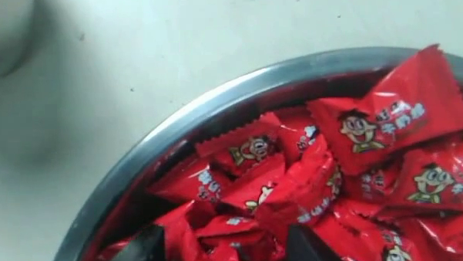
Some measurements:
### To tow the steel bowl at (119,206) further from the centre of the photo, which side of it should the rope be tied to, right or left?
left

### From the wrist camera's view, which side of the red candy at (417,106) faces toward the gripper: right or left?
left

